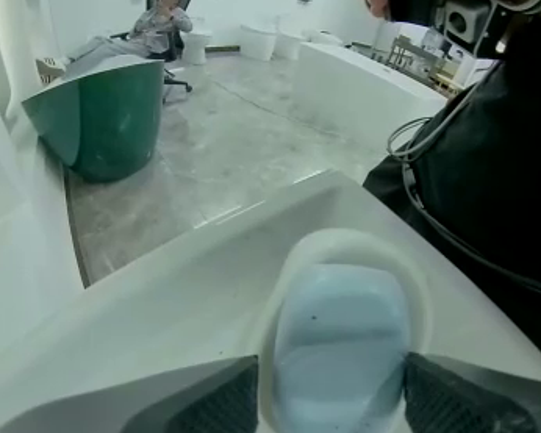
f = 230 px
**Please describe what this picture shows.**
A gripper's dark, ridged fingers are positioned around a pale blue object in a white oval holder on a glossy white surface, with a green tub, a seated person and several white fixtures in the room beyond.

**What's the z-distance of the white sink counter located at (149, 313) from the camera?**
It's roughly 0.137 metres from the lens.

**Please report how much more distance separates the camera from point (171, 96) than from point (130, 319).**
Close to 1.965 metres.

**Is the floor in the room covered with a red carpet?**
No, the floor is grey and has a smooth, shiny surface.

**quick q: point (222, 58) under 6 metres from the cam?**
Yes.

**What distance separates point (340, 78) from the camera?**
Looks like 1.693 metres.

